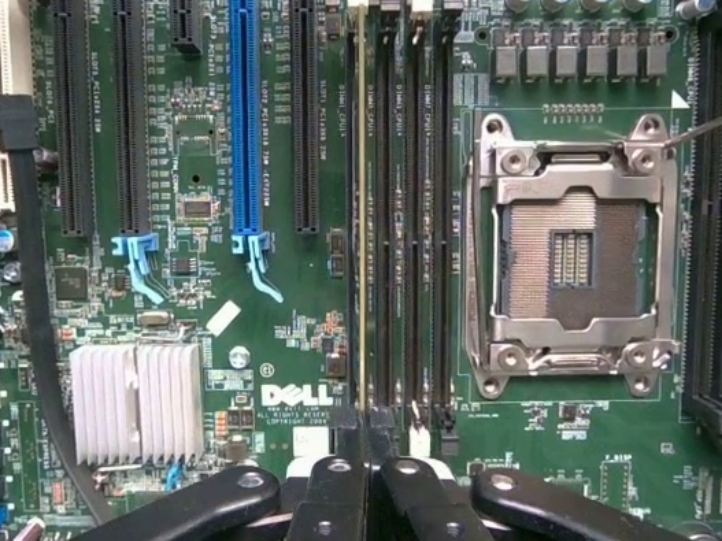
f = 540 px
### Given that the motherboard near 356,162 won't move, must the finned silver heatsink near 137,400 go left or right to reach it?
right

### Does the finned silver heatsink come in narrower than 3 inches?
yes

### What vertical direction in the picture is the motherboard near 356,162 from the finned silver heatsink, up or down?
up

